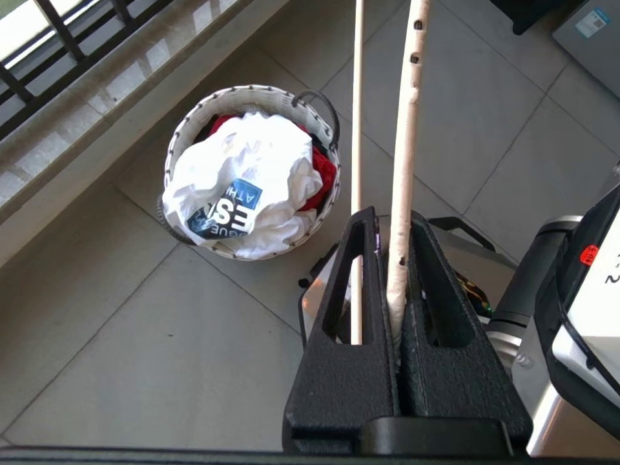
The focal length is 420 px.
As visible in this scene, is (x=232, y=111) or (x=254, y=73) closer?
(x=232, y=111)

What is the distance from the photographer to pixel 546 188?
138.4cm

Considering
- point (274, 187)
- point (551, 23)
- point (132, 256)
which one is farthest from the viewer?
point (551, 23)

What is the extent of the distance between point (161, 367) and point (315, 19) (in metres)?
1.144

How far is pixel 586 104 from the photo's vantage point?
147.4 cm

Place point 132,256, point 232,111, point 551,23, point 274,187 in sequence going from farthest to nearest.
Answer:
1. point 551,23
2. point 132,256
3. point 232,111
4. point 274,187

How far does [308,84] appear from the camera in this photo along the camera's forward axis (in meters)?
1.321

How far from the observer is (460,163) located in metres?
1.349

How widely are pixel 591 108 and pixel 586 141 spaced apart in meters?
0.142

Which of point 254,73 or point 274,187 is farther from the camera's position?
point 254,73

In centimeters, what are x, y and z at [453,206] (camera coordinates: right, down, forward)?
(46.2, -8.2, 131.8)

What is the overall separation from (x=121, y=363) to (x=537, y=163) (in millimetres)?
1423

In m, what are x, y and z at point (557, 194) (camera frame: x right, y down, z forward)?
(0.864, -0.135, 1.387)

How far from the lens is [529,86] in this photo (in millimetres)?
1446

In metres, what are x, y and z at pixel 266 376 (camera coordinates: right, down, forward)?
(-0.116, 0.392, 1.146)

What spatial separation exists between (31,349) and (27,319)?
2.92 inches

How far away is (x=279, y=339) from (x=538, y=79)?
128.4 cm

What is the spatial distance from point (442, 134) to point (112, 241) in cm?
103.7

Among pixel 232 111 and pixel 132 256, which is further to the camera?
pixel 132 256

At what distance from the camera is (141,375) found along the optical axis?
1.097 meters

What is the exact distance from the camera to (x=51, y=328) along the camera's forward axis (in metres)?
1.080

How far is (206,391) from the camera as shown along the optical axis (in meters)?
1.117

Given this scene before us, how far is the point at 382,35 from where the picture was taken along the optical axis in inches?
55.20
